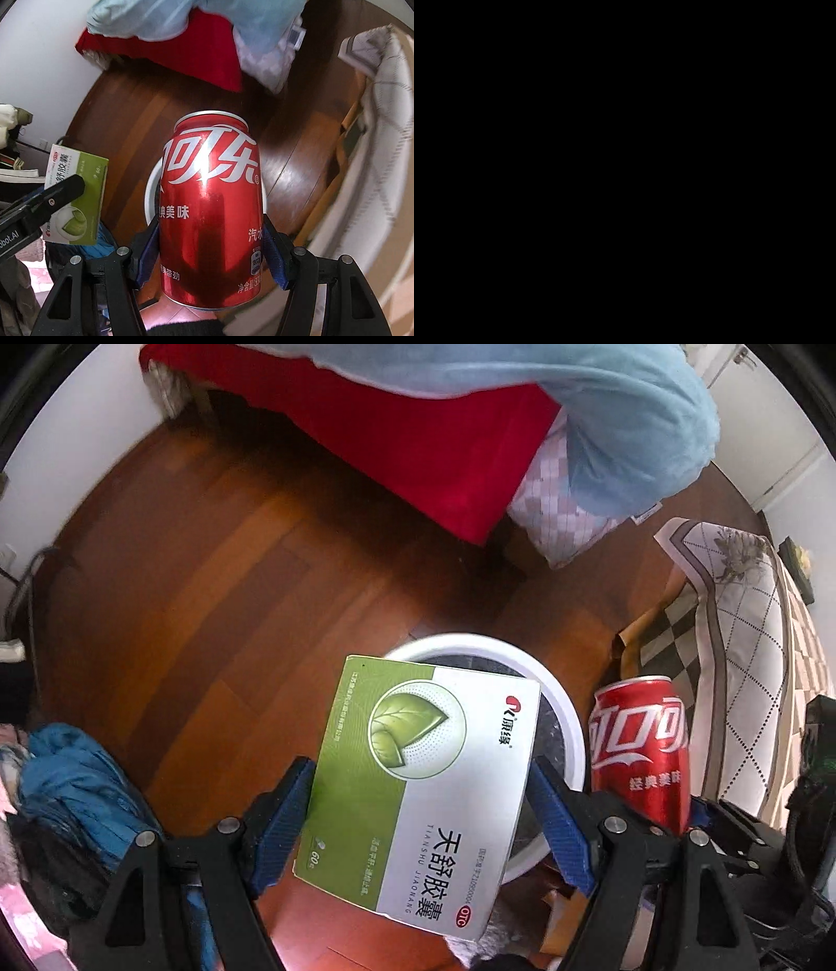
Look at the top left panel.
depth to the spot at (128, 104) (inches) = 36.7
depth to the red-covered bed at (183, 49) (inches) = 19.0
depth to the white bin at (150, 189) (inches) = 14.2
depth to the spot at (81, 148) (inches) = 42.3
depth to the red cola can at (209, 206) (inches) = 3.2
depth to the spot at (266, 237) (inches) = 3.7
